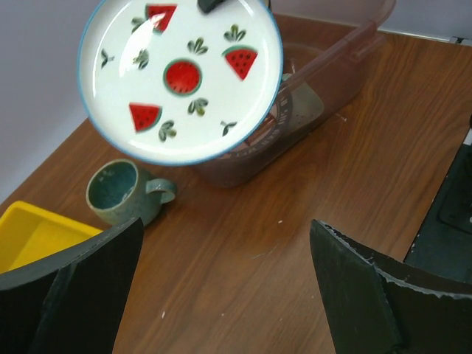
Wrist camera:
1. Could you check whether the white watermelon-print plate at (179, 81) is right or left of the gripper in this image?
[A] left [B] right
A
2. Compared with the white watermelon-print plate at (179, 81), is the plastic bin at (327, 53) further right or left in the photo?
[A] left [B] right
B
